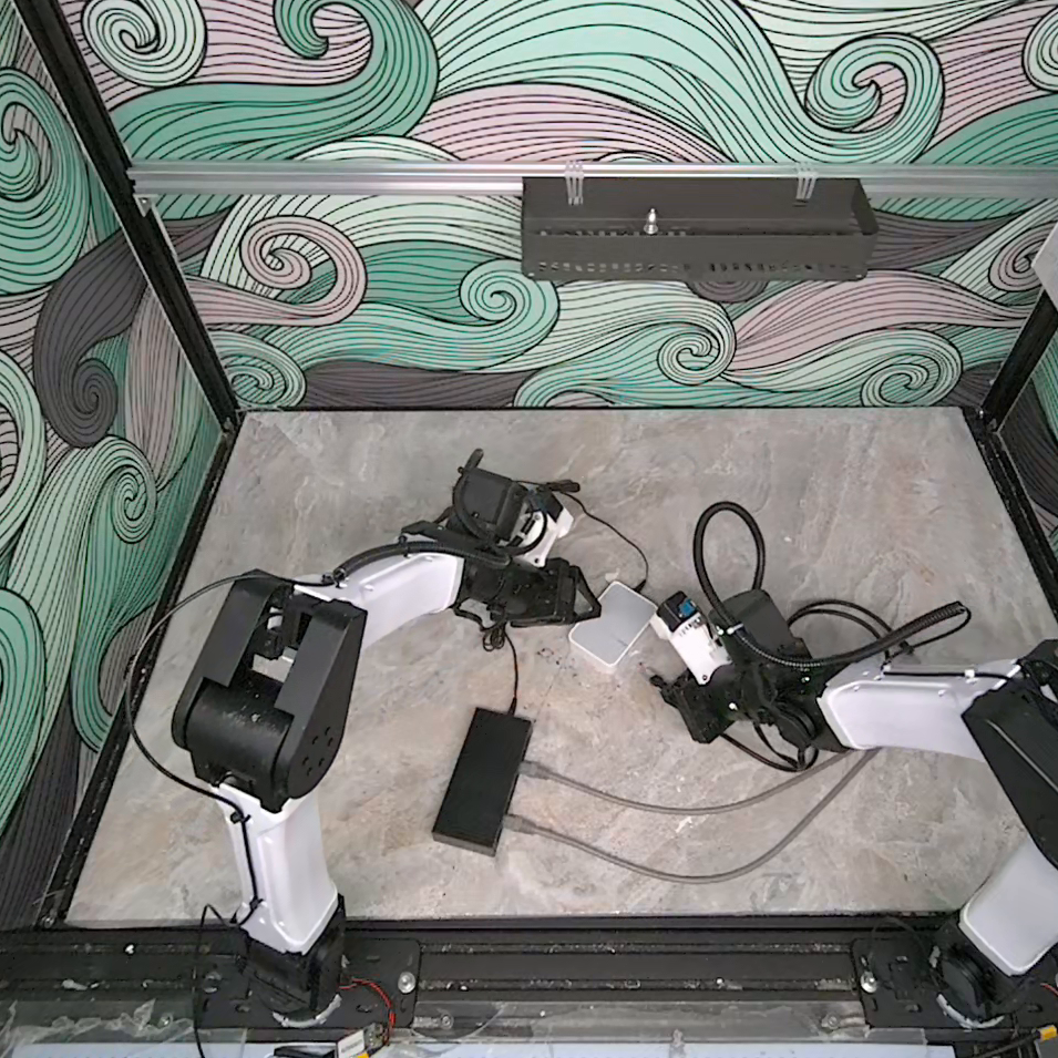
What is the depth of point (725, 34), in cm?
87.8
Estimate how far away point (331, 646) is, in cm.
51.2
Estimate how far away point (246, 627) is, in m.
0.525
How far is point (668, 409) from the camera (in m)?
1.272
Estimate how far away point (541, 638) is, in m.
0.990
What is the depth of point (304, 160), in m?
0.979
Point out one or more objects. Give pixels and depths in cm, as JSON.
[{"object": "grey ethernet cable", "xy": [536, 770], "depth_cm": 87.3}]
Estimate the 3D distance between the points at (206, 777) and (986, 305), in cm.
113.5
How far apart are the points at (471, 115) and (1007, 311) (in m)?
0.807
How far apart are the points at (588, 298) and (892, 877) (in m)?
0.788
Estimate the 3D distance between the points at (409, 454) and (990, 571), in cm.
82.5
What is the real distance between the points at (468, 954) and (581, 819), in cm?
16.5
